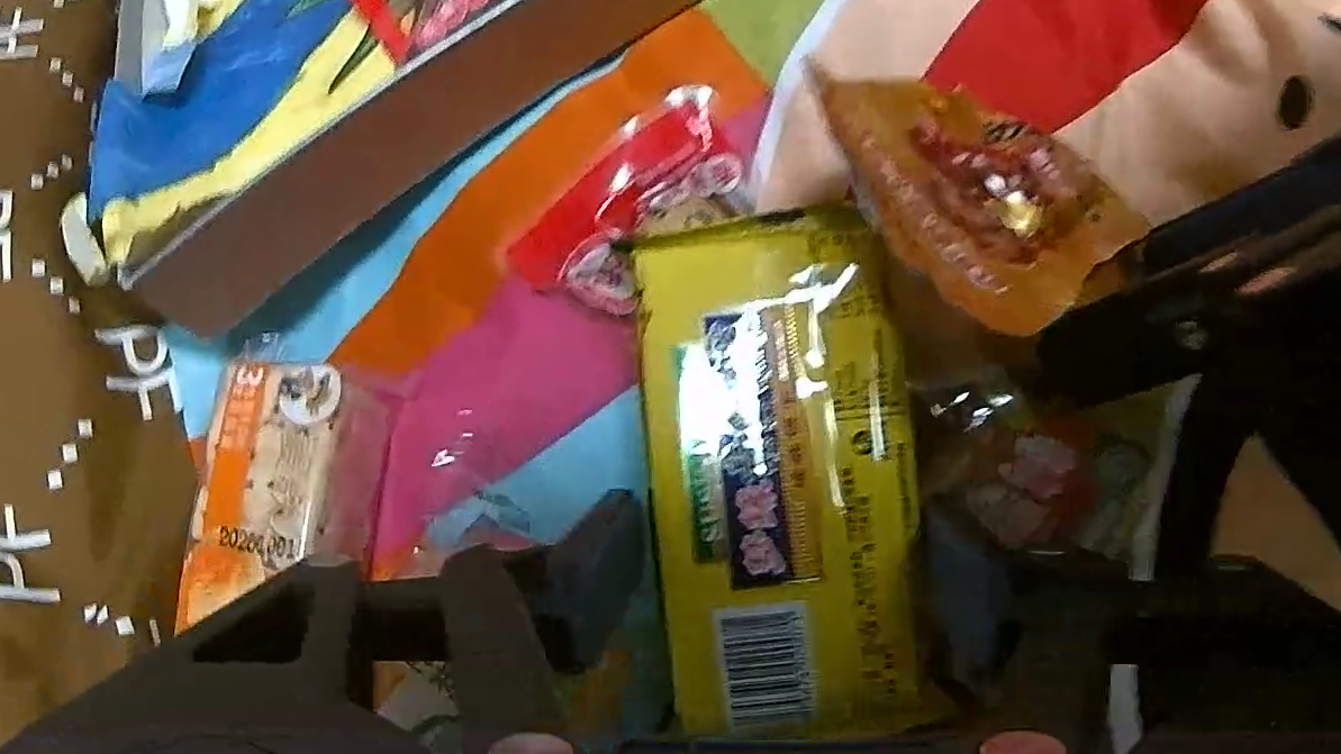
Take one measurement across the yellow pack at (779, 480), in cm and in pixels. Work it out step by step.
Actual span ≈ 4.8 cm
Edge pixels: (652, 492), (915, 468)
Apparent span = √((915 - 652)² + (492 - 468)²) = 264 px
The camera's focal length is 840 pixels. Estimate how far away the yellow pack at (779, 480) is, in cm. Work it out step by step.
Depth = focal length · actual span / apparent span = 840 · 4.8 / 264 = 15.3 cm
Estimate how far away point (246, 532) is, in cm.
13.7
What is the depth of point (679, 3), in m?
0.213
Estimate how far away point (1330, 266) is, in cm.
8.4
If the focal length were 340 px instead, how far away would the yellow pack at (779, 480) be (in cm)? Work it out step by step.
Depth = focal length · actual span / apparent span = 340 · 4.8 / 264 = 6.2 cm
